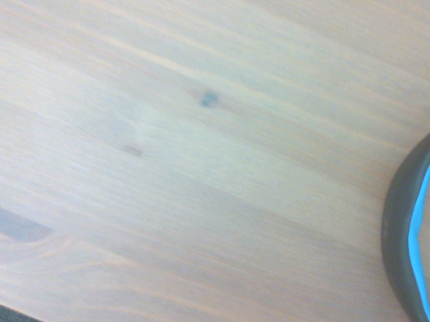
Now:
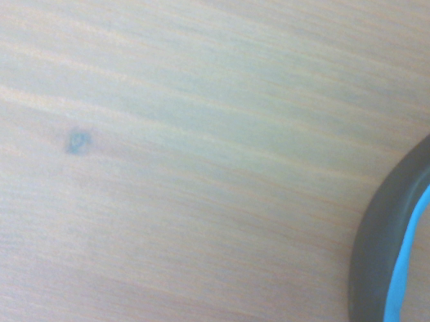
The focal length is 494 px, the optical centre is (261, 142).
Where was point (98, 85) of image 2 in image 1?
[227, 65]
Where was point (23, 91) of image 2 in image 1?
[182, 63]
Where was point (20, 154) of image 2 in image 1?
[174, 101]
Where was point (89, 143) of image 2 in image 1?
[217, 100]
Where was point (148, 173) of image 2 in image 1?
[250, 124]
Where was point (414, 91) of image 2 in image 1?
[425, 93]
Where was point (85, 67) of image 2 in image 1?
[221, 54]
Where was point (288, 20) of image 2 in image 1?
[349, 39]
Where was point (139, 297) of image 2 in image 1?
[234, 202]
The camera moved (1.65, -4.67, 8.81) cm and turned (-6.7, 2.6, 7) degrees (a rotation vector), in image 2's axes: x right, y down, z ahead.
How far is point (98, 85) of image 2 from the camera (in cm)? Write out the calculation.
Match in image 1: (227, 65)
Lens distortion: small
With the camera's turn undone = (227, 65) rotated by (6.7, -2.6, -7) degrees = (190, 10)
Disparity in x = 190 - 98 = 92 px
Pixels from centre = 190 - 261 = -71 px
Depth = (focal length * move right - pixels from centre * move ahead) / disparity = (494 * 1.65 - (-71) * 8.81) / 92 = (815.1 - (-625.51)) / 92 = 1440.61 / 92 = 15.7 cm
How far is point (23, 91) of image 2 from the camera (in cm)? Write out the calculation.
Match in image 1: (182, 63)
Lens distortion: small
With the camera's turn undone = (182, 63) rotated by (6.7, -2.6, -7) degrees = (144, 14)
Disparity in x = 144 - 23 = 121 px
Pixels from centre = 144 - 261 = -117 px
Depth = (focal length * move right - pixels from centre * move ahead) / disparity = (494 * 1.65 - (-117) * 8.81) / 121 = (815.1 - (-1030.77)) / 121 = 1845.87 / 121 = 15.3 cm
